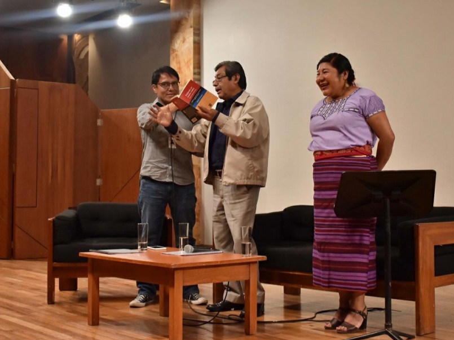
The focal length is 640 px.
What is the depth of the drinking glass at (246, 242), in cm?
350.4
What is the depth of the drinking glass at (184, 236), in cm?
368.0
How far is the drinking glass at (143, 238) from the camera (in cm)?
380.9
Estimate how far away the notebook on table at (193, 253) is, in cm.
360.9
